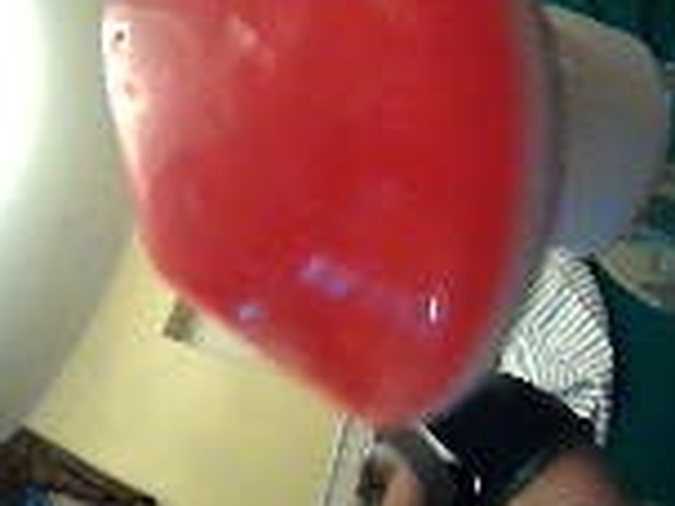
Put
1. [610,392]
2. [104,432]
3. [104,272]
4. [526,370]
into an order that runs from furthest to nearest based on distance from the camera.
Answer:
[104,272], [104,432], [526,370], [610,392]

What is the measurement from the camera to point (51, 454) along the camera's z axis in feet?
6.769

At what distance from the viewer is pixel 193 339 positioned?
340.4 cm

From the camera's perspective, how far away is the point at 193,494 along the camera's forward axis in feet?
7.429

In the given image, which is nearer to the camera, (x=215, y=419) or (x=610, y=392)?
(x=610, y=392)

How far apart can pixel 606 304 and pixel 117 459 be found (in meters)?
3.445

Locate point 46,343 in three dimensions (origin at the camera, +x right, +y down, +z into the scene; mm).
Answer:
(-2993, 953, 2790)

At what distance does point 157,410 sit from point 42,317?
1.556 metres

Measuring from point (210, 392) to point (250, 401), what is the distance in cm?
38.9

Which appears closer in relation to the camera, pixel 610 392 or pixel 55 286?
pixel 610 392

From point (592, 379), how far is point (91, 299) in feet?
14.096

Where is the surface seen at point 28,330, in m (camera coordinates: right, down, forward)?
(-3.046, 0.783, 2.603)

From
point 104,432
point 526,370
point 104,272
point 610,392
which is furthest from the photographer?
point 104,272

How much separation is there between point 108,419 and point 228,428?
115.9cm

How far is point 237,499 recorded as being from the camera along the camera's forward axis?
2.292 meters

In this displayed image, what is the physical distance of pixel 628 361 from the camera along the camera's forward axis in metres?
0.233

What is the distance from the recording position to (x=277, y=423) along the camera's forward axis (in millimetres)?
2803

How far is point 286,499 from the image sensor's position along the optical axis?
2340 millimetres

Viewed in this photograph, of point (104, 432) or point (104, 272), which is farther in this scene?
point (104, 272)

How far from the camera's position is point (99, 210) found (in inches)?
131.13

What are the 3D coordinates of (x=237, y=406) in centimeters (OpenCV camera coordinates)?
(-89.9, 139.0, 288.3)

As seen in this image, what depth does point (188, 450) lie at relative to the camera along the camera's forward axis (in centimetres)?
252.6

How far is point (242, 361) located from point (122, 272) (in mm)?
1978
